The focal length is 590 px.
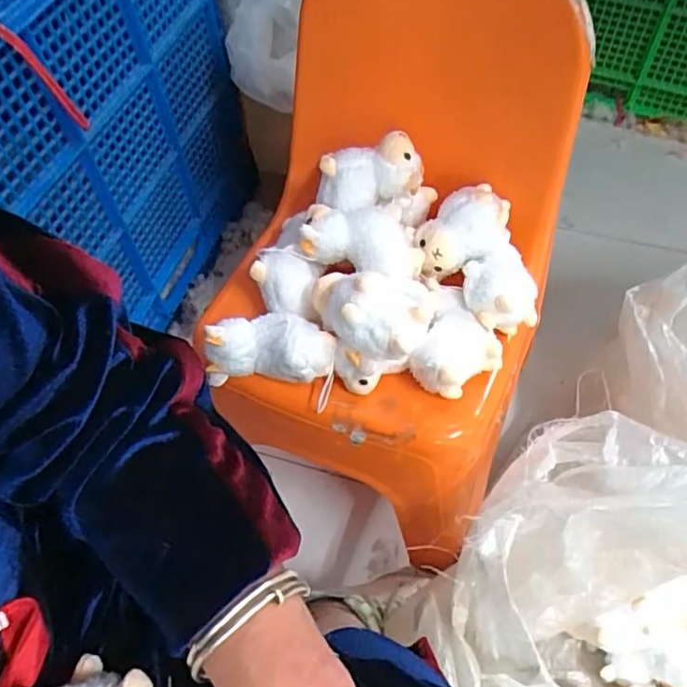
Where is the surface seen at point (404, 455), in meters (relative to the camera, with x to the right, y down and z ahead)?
(0.058, 0.106, 0.556)

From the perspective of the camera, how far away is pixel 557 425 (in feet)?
1.761

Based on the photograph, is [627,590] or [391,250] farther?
[627,590]

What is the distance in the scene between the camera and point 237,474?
0.318 m

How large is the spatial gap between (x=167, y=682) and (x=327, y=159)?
0.454 m

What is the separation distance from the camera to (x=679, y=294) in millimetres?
723

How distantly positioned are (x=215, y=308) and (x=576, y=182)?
968 mm

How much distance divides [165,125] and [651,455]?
29.71 inches

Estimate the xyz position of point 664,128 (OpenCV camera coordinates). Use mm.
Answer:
(684, -458, 1240)

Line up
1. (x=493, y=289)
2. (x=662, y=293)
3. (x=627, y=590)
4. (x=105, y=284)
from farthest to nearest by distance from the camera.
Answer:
(x=662, y=293) > (x=627, y=590) > (x=493, y=289) > (x=105, y=284)

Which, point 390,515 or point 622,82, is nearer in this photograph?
point 390,515

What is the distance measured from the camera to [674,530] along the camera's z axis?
0.540 m

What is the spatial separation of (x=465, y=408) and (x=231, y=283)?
0.902 ft

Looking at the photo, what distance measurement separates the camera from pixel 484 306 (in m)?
0.548

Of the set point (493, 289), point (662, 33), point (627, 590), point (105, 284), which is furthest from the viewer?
point (662, 33)

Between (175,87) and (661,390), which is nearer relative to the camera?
(661,390)

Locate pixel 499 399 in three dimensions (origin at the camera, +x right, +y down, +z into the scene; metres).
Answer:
(0.154, 0.056, 0.576)

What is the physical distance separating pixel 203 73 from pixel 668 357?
0.747 m

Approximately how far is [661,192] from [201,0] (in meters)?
0.966

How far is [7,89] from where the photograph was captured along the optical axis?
0.602m

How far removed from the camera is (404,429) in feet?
1.766

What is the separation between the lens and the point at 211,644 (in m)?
0.279

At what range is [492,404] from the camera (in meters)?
0.566
